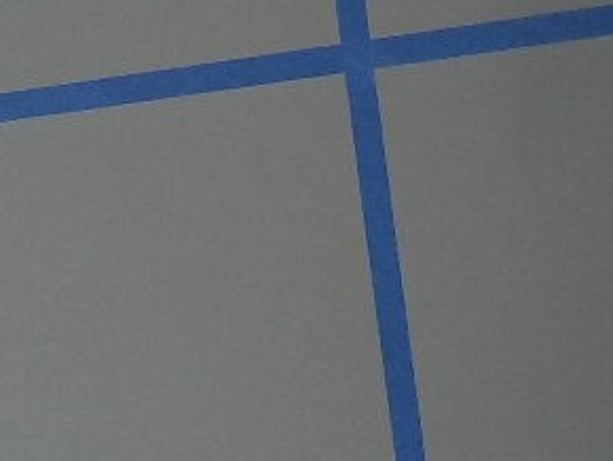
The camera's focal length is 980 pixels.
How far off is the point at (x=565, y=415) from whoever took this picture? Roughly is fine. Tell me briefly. 13 inches from the camera.
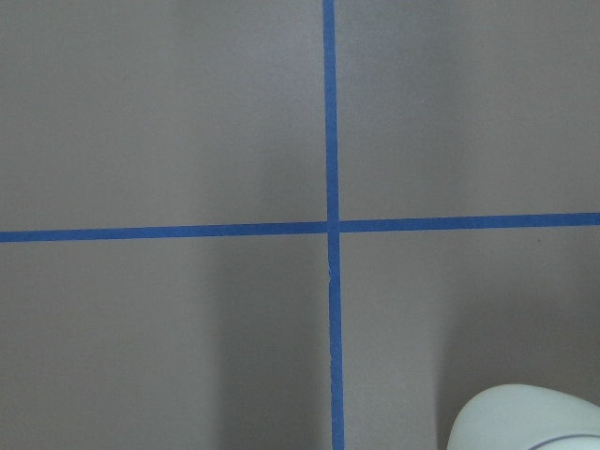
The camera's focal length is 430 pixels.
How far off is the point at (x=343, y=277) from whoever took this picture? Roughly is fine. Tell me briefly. 14 inches from the camera.
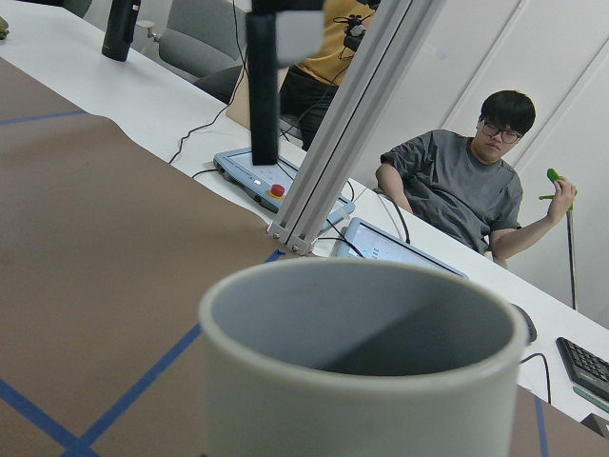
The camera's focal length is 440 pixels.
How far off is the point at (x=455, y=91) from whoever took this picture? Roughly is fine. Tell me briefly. 89 inches from the camera.
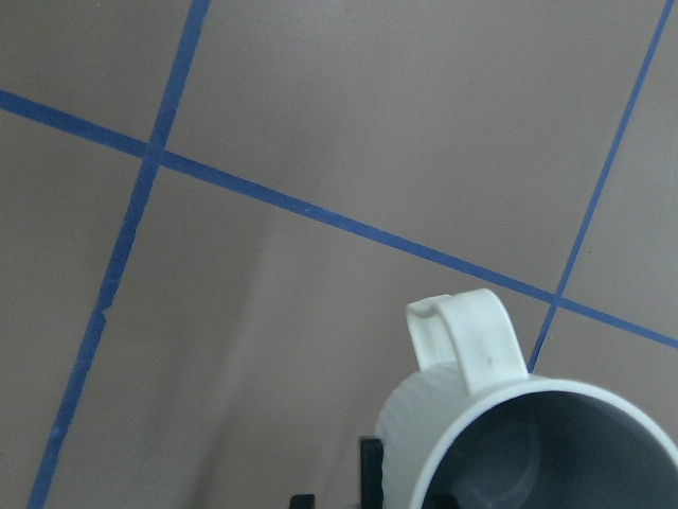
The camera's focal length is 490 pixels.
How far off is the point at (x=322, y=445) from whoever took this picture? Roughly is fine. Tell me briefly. 16 inches from the camera.
